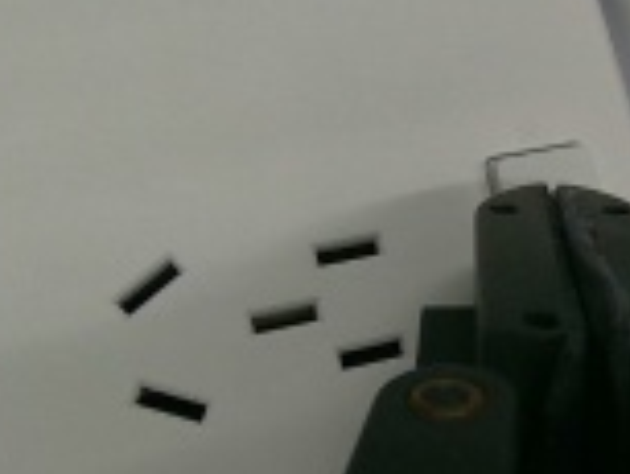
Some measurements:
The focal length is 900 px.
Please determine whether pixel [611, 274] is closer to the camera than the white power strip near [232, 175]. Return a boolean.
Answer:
True
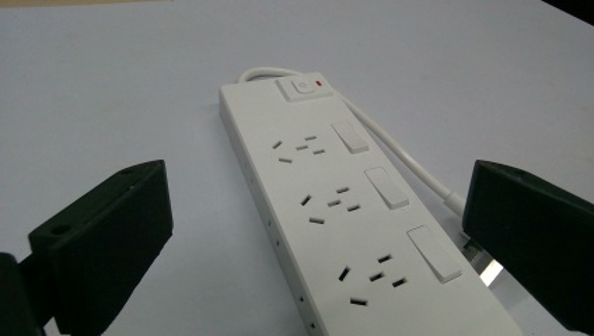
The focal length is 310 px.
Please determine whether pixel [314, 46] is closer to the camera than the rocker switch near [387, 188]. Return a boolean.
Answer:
False
